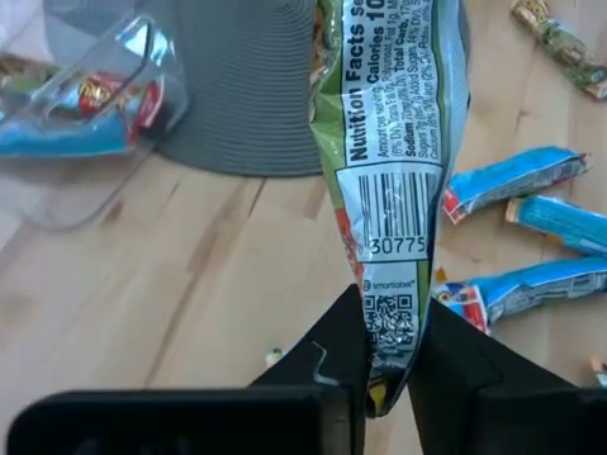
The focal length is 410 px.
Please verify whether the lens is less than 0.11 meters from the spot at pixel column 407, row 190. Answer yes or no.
yes
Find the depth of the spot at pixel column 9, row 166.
30.0 centimeters
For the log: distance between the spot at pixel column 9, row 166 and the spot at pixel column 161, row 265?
13.0 centimeters
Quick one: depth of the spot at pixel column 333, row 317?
8.4 centimeters
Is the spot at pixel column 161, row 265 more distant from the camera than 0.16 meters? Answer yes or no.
yes
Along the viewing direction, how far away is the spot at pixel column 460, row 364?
6.3 centimeters
